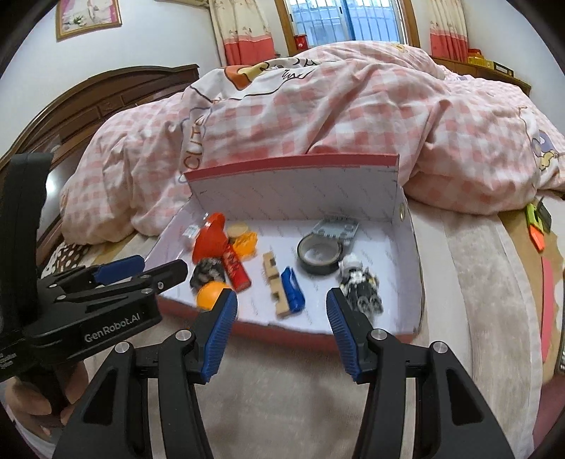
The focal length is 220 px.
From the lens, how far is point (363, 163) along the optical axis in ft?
0.665

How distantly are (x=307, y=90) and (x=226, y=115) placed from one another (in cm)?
11.5

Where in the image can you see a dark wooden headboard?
[106,95]

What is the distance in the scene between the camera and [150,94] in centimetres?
106.7

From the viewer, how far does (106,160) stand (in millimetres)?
314

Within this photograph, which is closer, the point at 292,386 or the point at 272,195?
the point at 292,386

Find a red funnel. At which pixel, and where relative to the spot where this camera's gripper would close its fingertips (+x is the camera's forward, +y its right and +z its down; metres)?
[210,237], offset (0.097, -0.080, -0.037)

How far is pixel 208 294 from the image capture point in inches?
7.18

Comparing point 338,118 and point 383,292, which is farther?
point 338,118

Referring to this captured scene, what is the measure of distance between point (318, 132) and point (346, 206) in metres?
0.094

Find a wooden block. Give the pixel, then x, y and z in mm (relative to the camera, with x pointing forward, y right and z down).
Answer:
[275,286], at (207, -7, 48)

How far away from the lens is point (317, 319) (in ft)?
0.600

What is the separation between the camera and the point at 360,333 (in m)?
0.078

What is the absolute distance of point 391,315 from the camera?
6.54 inches

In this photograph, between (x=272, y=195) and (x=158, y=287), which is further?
(x=272, y=195)

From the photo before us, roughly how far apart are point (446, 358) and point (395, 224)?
7.62 inches

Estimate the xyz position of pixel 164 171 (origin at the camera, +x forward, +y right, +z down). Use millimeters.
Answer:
(314, -200, -112)

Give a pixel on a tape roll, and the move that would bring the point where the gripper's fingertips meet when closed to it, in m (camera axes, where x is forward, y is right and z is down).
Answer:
(320, 254), offset (0.088, 0.036, -0.019)

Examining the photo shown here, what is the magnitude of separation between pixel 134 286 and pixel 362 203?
23.7cm

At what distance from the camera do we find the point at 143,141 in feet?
0.964

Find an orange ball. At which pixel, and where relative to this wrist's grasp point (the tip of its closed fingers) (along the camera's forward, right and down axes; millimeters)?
(208, 298), offset (51, -67, 18)

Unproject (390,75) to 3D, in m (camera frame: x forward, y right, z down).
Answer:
(0.195, 0.138, -0.207)
